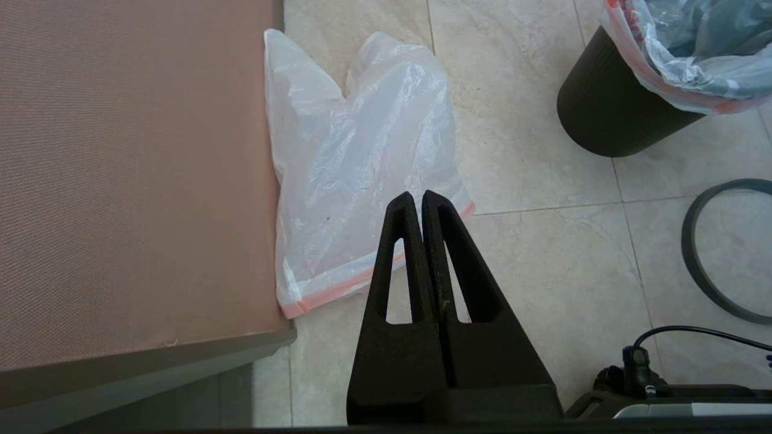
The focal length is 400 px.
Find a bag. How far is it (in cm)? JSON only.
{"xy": [363, 145], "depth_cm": 58.4}
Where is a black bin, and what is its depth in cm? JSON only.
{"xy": [617, 118], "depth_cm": 61.6}
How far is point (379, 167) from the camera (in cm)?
58.6
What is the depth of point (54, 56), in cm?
22.7
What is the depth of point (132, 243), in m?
0.275
